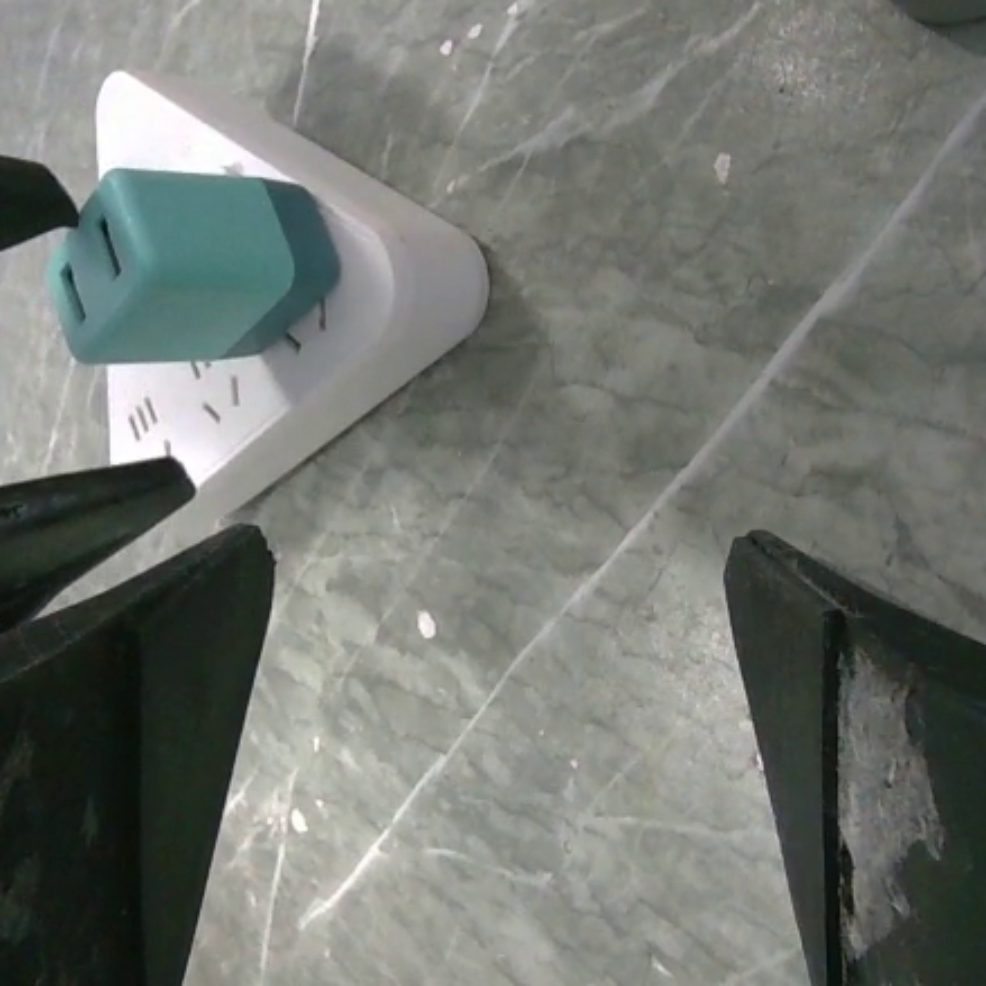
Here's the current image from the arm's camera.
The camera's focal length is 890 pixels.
**If this photo were printed and then turned round through a full circle, which side would the white three-cornered socket be on, right or left?**
Left.

**With y measured upward from the image's bottom edge, is the y of the white three-cornered socket less than the y of the teal plug?**
Yes.

**Which way should the teal plug slide to get closer to the centre of the photo, left or right?**
Right.

**If the camera pans steadily, which direction, right or left, keeps the white three-cornered socket in view the longest?**
Left.

